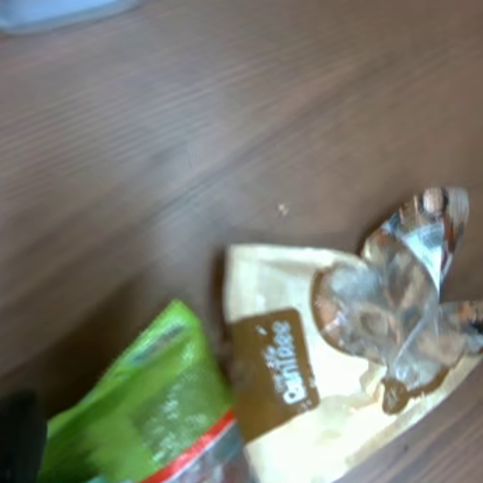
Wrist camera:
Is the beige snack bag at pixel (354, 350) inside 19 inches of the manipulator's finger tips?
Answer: Yep
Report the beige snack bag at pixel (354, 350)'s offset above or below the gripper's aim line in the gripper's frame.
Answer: Down 4.6 inches
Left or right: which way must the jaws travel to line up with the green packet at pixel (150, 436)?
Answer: Left
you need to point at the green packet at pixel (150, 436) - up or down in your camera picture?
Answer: Down
